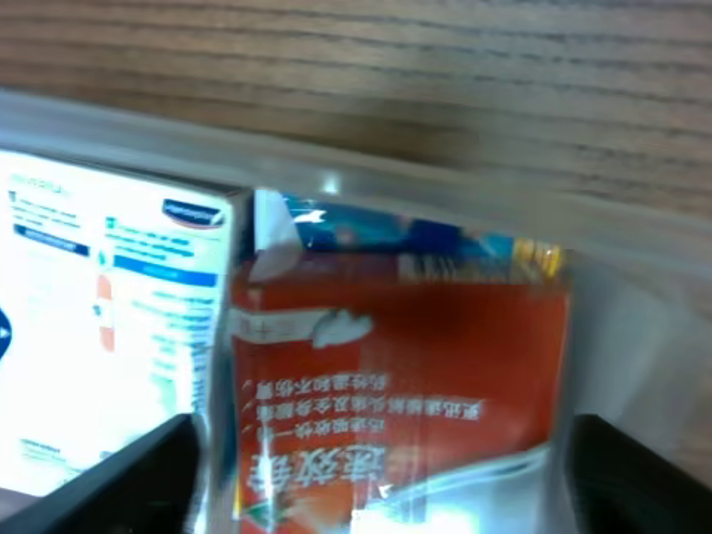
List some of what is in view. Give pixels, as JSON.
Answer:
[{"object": "white box", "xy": [73, 327]}, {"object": "orange packet", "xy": [399, 387]}]

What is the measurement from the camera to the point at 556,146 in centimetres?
14.7

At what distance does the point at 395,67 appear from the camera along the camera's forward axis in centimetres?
14.9

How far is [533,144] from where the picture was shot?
148mm

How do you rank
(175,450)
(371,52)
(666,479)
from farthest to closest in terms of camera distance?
(371,52) → (175,450) → (666,479)

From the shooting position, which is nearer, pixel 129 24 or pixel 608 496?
pixel 608 496

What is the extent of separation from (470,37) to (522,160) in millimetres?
41

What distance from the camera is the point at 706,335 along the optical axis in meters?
0.15

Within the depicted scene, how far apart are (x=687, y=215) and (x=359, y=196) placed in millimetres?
105

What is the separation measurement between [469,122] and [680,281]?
8.7cm

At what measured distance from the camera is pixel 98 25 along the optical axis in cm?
16.0

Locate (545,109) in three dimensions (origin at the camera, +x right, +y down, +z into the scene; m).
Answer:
(0.058, -0.049, 0.145)

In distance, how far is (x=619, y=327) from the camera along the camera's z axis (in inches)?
6.25

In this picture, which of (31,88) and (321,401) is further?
(31,88)

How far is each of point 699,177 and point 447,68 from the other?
0.280 ft

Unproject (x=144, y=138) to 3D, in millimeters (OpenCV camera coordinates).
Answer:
(-72, -44, 167)

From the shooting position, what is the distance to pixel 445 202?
15.7cm

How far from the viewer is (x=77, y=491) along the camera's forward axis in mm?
67
